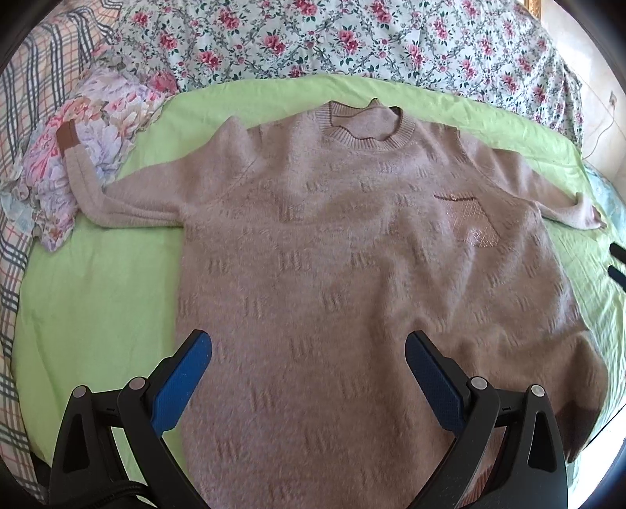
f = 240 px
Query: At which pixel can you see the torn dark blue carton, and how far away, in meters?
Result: not in the image
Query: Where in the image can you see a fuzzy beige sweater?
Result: (332, 255)
